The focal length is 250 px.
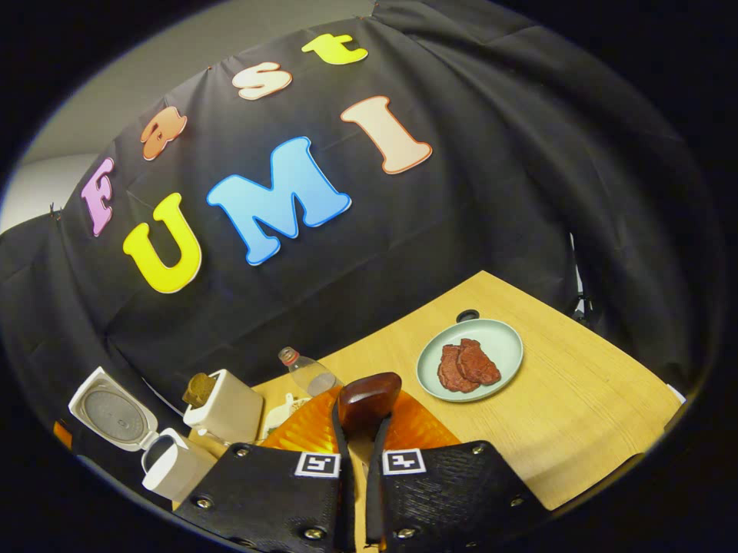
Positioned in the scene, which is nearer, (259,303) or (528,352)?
(528,352)

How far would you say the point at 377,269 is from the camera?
2.364 feet

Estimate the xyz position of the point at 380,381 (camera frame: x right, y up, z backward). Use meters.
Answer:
(0.006, -0.051, -0.098)

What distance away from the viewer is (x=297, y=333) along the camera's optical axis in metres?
0.757

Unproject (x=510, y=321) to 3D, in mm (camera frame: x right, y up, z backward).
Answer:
(289, -102, -437)

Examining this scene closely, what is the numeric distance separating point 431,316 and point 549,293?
1.568 feet

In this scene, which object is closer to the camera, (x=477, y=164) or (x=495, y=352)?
(x=495, y=352)

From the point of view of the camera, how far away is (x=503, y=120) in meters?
0.546

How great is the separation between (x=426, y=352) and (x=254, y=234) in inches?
23.09

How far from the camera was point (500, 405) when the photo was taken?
0.952ft

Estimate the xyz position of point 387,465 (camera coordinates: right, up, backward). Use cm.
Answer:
(0.7, -7.1, -5.9)

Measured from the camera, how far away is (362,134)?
24.28 inches

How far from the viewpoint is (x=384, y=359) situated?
0.551 meters

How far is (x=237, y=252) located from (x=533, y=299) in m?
0.804

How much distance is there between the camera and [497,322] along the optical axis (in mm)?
418

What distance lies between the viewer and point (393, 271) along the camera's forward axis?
2.381 feet

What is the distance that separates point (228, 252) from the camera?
0.675 metres

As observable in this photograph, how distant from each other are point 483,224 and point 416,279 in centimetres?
29.3

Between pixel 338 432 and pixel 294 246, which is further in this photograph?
pixel 294 246

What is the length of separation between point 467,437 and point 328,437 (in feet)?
1.038

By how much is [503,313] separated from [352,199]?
0.512 m

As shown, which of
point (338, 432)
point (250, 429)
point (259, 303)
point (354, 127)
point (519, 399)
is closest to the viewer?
point (338, 432)

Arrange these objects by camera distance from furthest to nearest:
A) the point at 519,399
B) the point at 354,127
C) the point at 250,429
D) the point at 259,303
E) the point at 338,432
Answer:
the point at 259,303 > the point at 354,127 > the point at 250,429 > the point at 519,399 > the point at 338,432
